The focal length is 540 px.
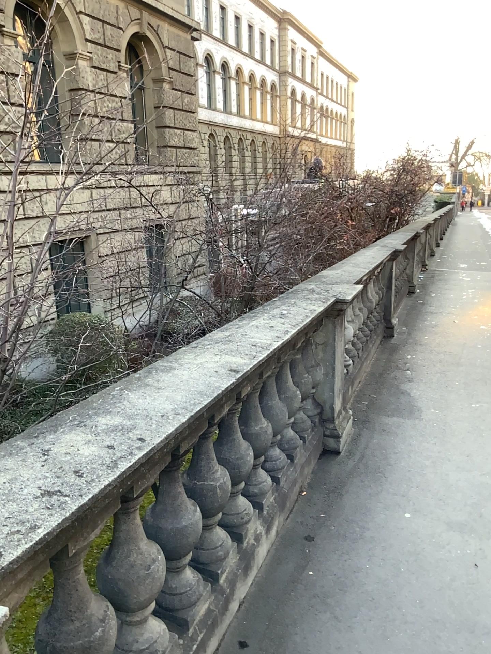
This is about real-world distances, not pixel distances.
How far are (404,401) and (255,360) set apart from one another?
277 cm

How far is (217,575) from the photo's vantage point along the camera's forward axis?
2064 millimetres

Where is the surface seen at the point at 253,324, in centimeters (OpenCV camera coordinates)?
(4, 2, 246)

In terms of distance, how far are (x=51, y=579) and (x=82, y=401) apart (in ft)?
1.63

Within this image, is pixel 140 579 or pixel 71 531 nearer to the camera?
pixel 71 531

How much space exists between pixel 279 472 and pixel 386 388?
6.98ft

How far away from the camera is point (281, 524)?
2705 millimetres

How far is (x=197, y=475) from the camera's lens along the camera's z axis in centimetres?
193

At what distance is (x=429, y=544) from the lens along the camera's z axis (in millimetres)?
2594

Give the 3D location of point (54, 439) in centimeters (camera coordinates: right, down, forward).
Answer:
(-45, 28, 127)

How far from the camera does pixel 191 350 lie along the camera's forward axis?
2043mm

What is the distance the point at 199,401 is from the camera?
1.57m

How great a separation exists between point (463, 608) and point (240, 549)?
929 millimetres

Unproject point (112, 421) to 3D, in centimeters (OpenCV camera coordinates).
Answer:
(-33, 26, 137)

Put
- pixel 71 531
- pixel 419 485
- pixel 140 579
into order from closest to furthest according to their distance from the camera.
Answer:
pixel 71 531
pixel 140 579
pixel 419 485

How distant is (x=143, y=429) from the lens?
1347 millimetres

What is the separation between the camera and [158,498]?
1678 mm

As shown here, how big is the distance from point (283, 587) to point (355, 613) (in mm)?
308

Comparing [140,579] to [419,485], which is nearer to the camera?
[140,579]

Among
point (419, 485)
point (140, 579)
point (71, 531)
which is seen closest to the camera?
point (71, 531)

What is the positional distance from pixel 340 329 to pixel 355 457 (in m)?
0.82

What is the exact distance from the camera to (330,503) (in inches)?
115
